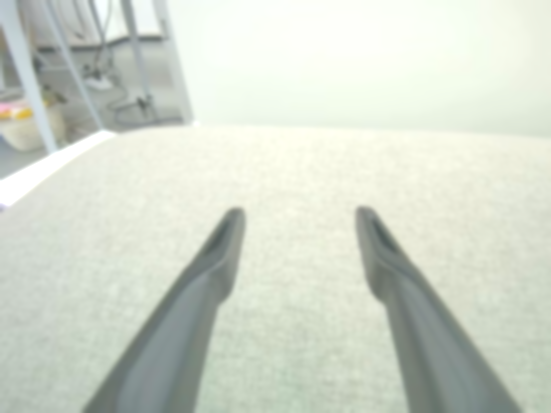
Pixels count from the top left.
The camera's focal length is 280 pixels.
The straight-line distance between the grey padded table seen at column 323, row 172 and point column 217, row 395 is 195 millimetres.
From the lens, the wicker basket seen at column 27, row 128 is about 1066 millimetres away.
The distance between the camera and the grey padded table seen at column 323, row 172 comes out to 269 millimetres.
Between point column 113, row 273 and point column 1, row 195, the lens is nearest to point column 113, row 273.
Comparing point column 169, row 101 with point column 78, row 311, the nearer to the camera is point column 78, row 311.
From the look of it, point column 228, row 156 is 308 millimetres from the camera.
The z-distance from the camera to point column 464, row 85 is 488 millimetres.
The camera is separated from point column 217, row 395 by 140 millimetres.
